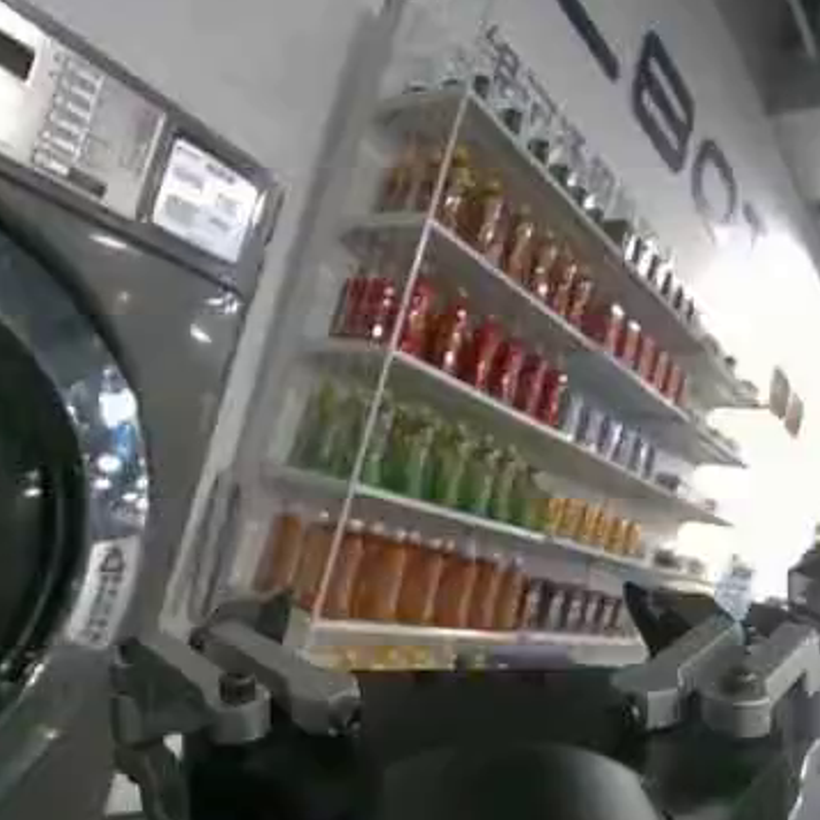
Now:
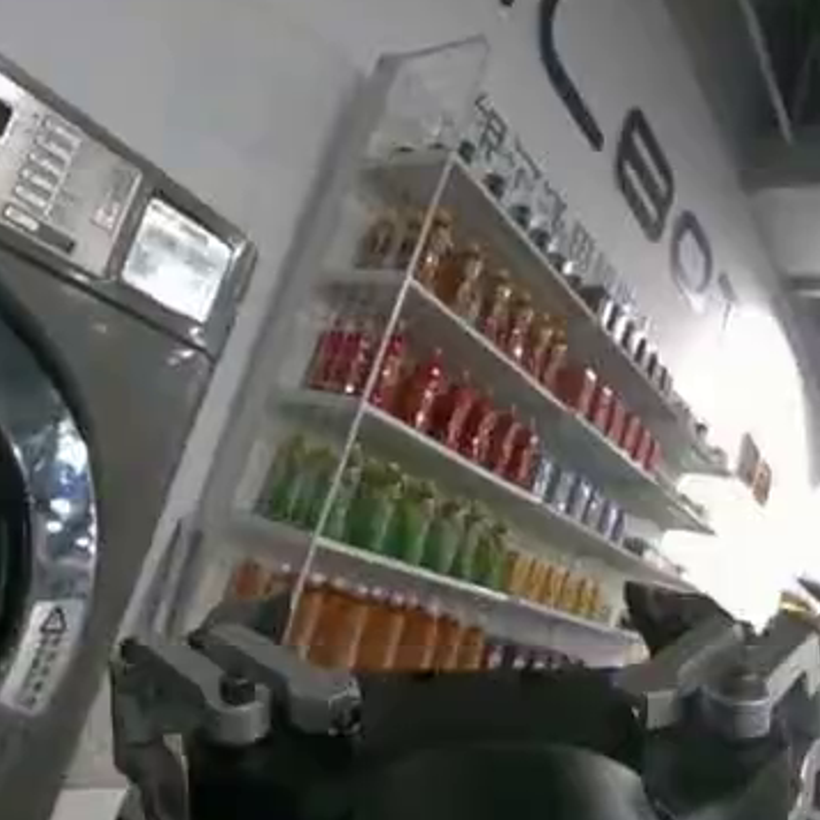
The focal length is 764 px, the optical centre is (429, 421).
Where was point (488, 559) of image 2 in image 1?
[522, 500]
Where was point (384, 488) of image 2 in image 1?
[416, 433]
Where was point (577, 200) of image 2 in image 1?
[595, 133]
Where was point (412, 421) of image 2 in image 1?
[441, 364]
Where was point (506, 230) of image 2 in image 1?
[526, 167]
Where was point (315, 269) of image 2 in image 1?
[335, 216]
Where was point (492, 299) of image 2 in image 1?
[514, 238]
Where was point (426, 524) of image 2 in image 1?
[459, 467]
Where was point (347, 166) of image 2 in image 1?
[361, 108]
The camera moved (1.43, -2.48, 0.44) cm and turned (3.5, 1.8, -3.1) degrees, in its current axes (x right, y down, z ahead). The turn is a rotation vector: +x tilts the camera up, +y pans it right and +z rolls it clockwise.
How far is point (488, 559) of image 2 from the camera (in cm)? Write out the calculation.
Same point in image 1: (522, 500)
Lens distortion: small
Without the rotation = (522, 500) rotated by (-3.5, -1.8, 3.1) degrees = (493, 551)
Shift in y = 551 − 559 = -8 px, too small to triangulate
Depth ≈ 237.8 cm
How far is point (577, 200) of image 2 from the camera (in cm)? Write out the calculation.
Same point in image 1: (595, 133)
Lens distortion: small
Without the rotation = (595, 133) rotated by (-3.5, -1.8, 3.1) degrees = (581, 195)
Shift in y = 195 − 200 = -5 px, too small to triangulate
Depth ≈ 303.5 cm
